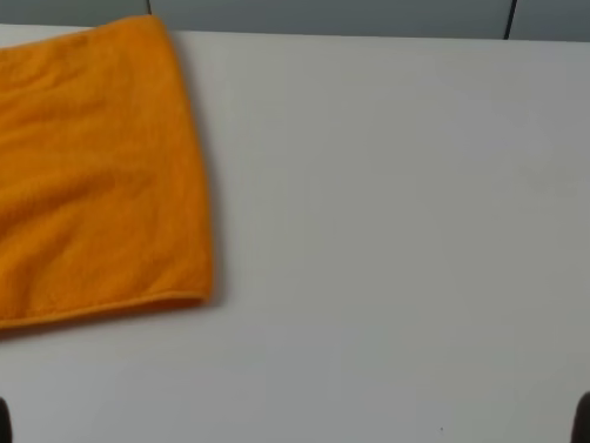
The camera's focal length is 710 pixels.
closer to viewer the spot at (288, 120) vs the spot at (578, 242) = the spot at (578, 242)
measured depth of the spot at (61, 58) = 22.6 in
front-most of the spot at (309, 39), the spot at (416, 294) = the spot at (416, 294)
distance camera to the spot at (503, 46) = 23.5 in
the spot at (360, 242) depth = 18.1 in
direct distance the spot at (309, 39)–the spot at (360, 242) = 8.6 in
